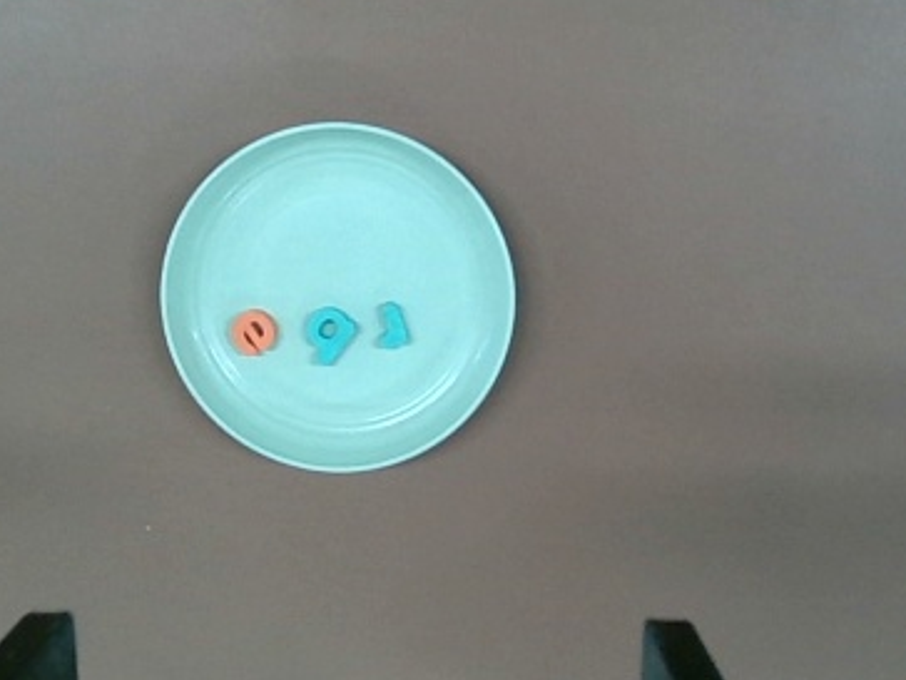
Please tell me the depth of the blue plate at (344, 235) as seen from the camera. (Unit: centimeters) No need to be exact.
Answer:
approx. 56 cm
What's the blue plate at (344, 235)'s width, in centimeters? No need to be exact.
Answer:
approx. 20 cm
